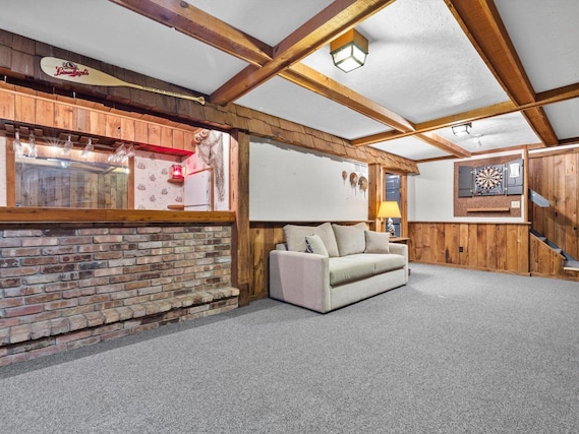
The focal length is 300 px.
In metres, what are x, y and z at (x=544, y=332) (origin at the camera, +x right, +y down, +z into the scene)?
(2.19, 1.00, 2.49)

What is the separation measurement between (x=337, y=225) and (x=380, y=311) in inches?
65.2

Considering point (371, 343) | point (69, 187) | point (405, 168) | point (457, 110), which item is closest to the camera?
point (371, 343)

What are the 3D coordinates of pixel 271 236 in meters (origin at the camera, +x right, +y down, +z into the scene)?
(-0.23, 0.25, 3.86)

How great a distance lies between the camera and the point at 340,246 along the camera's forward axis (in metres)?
4.30

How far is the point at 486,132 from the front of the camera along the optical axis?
4.39 meters

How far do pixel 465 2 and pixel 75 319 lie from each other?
340 centimetres

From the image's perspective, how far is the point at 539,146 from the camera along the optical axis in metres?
5.02

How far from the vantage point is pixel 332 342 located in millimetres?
2373

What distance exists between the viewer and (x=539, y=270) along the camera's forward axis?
16.0ft

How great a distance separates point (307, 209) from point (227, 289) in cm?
166

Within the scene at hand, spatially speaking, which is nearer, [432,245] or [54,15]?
[54,15]

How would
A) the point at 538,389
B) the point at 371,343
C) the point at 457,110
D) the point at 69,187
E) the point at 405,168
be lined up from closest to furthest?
the point at 538,389, the point at 371,343, the point at 457,110, the point at 69,187, the point at 405,168

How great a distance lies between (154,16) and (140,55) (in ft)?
2.41

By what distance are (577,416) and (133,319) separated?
304 cm

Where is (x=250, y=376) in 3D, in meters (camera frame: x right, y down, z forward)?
(-0.24, 1.01, 1.88)

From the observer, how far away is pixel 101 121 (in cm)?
376

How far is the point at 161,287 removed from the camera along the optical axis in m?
2.93

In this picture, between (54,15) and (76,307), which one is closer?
(54,15)

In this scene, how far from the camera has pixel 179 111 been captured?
287 centimetres

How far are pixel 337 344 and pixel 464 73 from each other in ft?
8.43

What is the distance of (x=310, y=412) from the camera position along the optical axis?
153cm

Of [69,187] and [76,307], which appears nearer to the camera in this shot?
[76,307]
